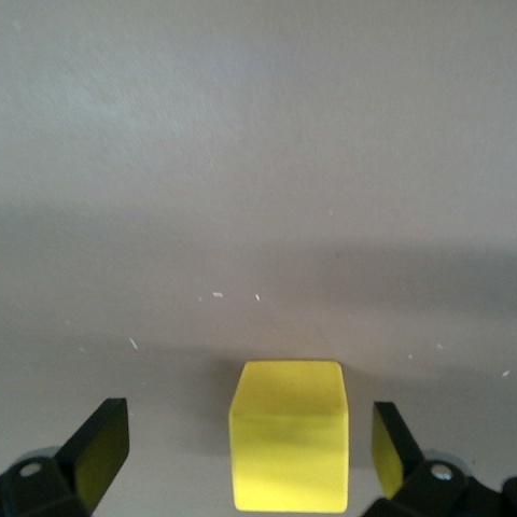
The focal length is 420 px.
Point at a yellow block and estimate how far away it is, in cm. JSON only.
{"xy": [290, 408], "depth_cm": 17.4}
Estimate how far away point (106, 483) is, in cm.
13.1
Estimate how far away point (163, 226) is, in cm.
20.9
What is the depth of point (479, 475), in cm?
22.3
